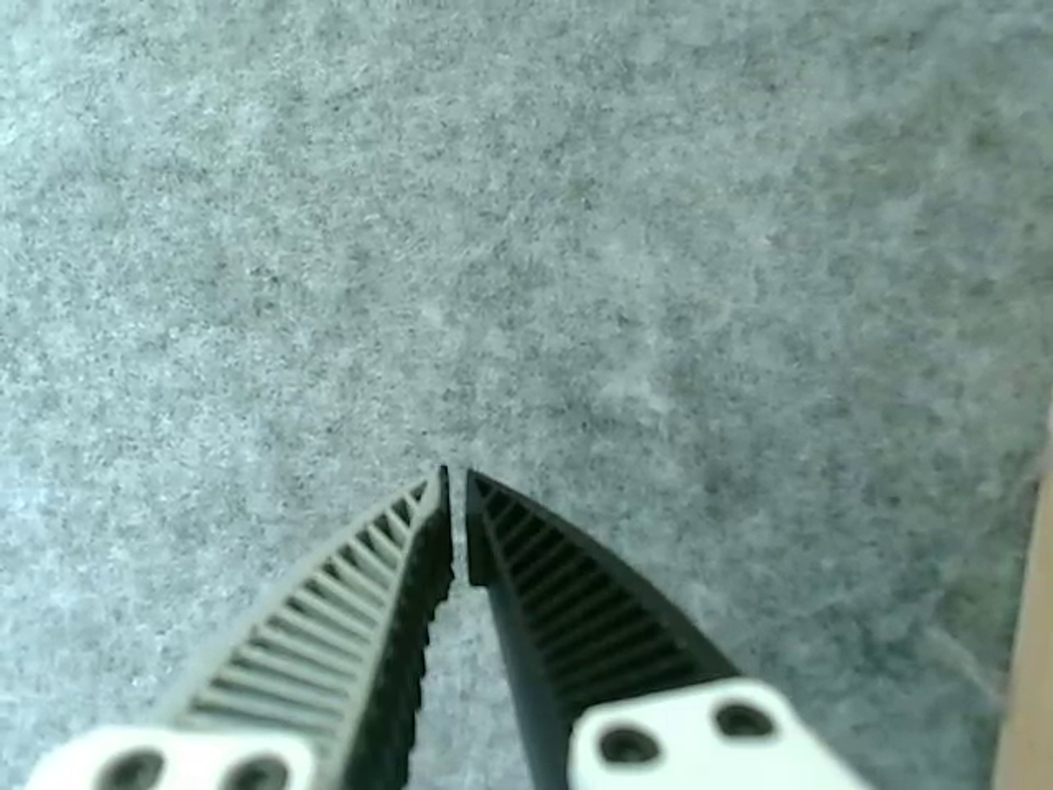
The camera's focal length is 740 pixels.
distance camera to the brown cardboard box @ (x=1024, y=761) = 5 inches
